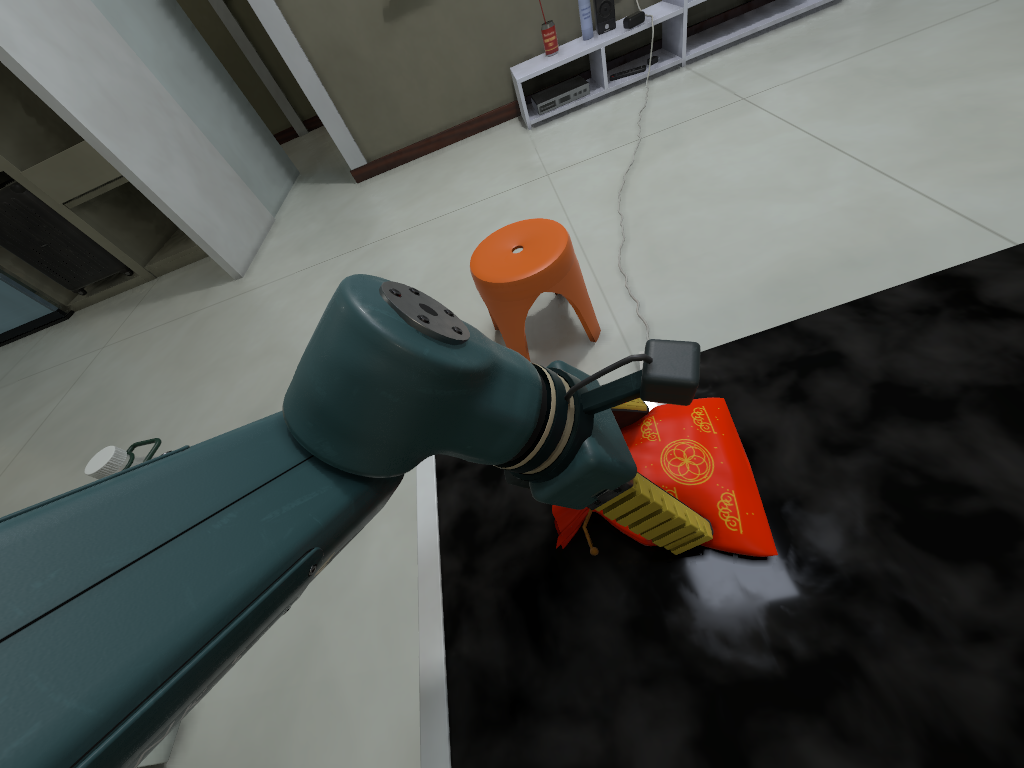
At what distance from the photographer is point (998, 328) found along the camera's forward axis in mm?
301

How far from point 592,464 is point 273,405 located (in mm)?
1319

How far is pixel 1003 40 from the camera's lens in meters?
1.205

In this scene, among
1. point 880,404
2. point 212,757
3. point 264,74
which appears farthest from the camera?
point 264,74

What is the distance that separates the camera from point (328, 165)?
2.718 meters

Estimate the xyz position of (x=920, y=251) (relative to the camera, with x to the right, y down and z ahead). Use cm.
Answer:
(91.0, -29.5, 84.6)

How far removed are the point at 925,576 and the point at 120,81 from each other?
275.3 cm

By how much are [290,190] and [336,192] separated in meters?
0.599

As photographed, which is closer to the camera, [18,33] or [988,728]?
[988,728]

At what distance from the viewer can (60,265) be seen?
7.455 ft

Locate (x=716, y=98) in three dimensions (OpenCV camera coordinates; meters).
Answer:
(0.837, -1.169, 1.553)

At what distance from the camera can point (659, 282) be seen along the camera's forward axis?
1.033m

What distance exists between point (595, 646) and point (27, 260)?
361.9cm

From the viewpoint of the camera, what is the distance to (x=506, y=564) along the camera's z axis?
0.309 m

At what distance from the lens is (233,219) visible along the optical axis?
2.013m

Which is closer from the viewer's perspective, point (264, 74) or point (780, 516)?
point (780, 516)

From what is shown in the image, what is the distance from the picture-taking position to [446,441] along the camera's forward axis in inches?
6.70

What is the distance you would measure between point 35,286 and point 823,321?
3799 mm

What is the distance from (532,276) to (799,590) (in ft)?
2.168

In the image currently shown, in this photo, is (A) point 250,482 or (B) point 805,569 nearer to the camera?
(A) point 250,482

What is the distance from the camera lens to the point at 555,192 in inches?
58.96

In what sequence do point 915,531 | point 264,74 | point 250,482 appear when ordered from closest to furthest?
point 250,482 → point 915,531 → point 264,74

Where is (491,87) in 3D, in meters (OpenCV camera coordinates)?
(-0.110, -1.585, 2.029)
